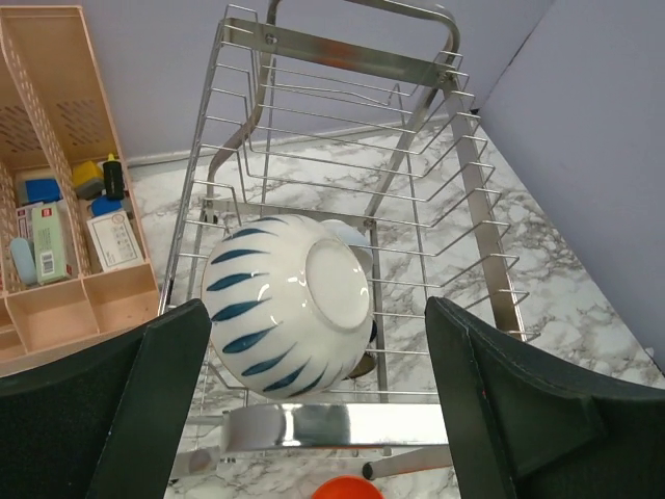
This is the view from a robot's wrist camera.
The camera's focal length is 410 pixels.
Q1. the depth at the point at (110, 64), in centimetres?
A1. 56.4

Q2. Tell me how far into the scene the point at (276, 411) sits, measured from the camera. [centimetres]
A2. 18.5

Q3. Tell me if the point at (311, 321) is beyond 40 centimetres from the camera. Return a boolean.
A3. false

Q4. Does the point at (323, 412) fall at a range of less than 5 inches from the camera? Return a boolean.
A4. false

